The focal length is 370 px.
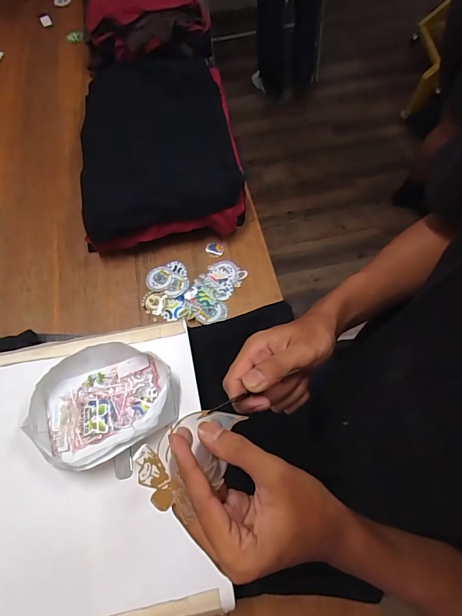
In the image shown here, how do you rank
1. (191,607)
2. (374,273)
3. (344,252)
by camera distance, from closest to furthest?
(374,273), (191,607), (344,252)

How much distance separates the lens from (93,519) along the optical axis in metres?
0.491

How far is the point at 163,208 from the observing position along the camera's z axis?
792 mm

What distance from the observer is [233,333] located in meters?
0.726

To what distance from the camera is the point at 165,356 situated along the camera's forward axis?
0.579 m

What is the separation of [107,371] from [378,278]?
40.7 centimetres

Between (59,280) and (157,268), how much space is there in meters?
0.218

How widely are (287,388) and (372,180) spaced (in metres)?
1.830

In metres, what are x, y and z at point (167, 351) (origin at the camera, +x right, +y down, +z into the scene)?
(-0.099, 0.069, 0.583)

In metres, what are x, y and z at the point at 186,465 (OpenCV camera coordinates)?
(-0.030, 0.107, 0.248)

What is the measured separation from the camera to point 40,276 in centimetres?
83.7

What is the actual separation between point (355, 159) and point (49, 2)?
147.1 cm

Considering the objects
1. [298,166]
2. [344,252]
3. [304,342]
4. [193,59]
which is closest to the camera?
[304,342]

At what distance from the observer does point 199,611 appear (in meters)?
0.450

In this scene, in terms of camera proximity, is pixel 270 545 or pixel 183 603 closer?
pixel 270 545

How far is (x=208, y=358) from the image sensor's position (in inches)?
27.57

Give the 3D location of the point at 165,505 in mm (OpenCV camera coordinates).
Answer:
(-44, 133, 245)

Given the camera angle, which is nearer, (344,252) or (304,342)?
(304,342)

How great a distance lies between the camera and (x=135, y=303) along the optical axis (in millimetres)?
801

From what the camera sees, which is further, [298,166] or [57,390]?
[298,166]

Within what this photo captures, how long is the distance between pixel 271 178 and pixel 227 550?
6.120ft

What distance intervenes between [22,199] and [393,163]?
1818 millimetres

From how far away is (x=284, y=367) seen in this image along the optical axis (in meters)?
0.311
